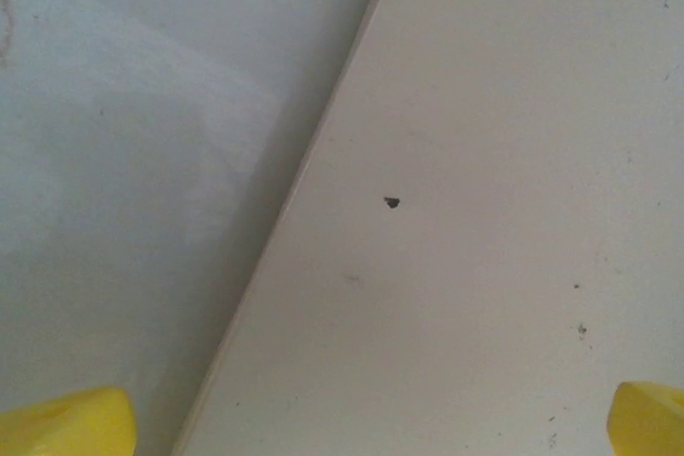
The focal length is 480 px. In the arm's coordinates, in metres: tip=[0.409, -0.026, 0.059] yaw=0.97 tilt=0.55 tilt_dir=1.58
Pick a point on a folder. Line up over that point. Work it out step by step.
Folder: at (483, 245)
Where the gripper would land: (302, 341)
Gap right in the image ≈ 0.059 m
Gap up in the image ≈ 0.021 m
Image right, in the arm's axes = (cos(yaw), sin(yaw)) = (cos(0.97), sin(0.97)) = (0.565, 0.825)
Image up, in the arm's axes = (-sin(yaw), cos(yaw)) = (-0.825, 0.565)
Move = gap right * image right + gap up * image up = 0.059 * (0.565, 0.825) + 0.021 * (-0.825, 0.565) = (0.016, 0.061) m
New position = tip + move = (0.409, -0.026) + (0.016, 0.061) = (0.425, 0.035) m
Length of the move = sqrt(0.016^2 + 0.061^2) = 0.063 m
Lined up already (within 0.02 m)? 0.063 >= 0.02, so no
